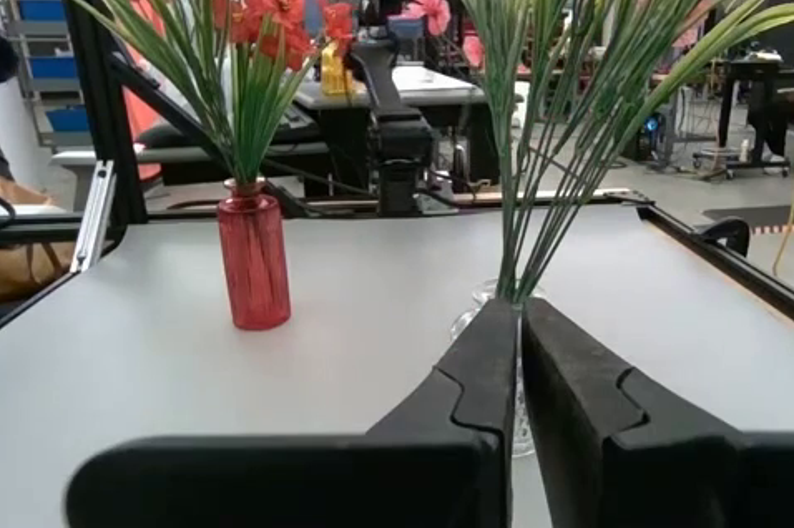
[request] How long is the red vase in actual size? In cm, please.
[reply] 12.8 cm
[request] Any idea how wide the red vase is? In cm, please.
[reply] 5.1 cm
